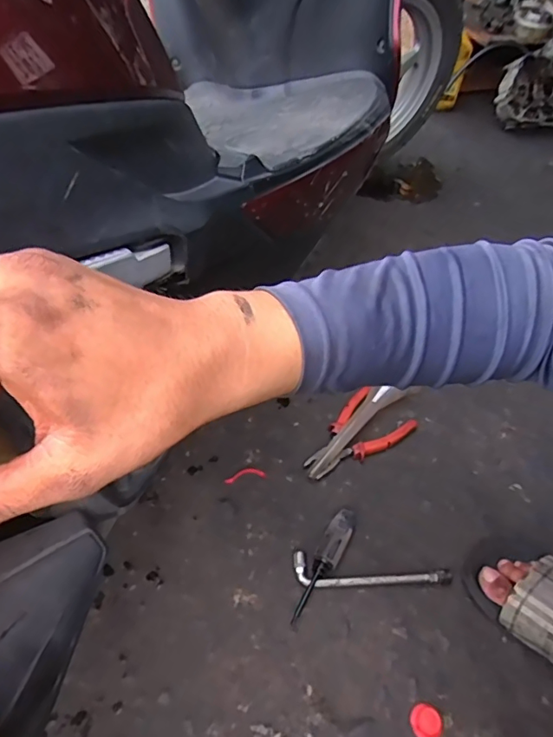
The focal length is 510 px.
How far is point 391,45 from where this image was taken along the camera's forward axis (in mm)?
718

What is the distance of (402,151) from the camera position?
4.164ft

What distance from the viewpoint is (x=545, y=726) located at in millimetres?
550

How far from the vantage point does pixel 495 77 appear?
1556 mm

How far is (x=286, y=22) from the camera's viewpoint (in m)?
0.718

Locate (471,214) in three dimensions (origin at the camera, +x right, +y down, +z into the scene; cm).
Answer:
(47.0, -37.2, 123.5)

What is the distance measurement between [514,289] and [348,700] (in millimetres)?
489

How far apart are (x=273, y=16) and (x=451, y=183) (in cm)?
73.2

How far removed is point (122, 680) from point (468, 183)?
4.179 ft

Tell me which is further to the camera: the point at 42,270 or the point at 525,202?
the point at 525,202

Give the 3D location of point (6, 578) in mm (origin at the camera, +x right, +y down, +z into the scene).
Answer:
(-160, 124, 302)

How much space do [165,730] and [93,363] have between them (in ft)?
1.712

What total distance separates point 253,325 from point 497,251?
162 mm

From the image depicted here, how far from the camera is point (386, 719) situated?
0.543 m

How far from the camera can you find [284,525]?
0.679 meters

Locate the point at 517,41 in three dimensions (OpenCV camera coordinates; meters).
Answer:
(0.704, -0.957, 1.495)

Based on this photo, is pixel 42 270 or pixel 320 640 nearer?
pixel 42 270

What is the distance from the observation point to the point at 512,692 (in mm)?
570

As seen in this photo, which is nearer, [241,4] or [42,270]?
[42,270]

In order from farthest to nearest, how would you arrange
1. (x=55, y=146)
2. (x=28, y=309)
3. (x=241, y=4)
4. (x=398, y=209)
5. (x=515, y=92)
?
(x=515, y=92), (x=398, y=209), (x=241, y=4), (x=55, y=146), (x=28, y=309)

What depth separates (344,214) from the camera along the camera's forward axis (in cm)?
113.8

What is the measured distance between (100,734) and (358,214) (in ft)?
3.357

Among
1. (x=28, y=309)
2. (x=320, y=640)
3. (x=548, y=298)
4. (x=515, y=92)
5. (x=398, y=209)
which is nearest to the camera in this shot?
(x=28, y=309)
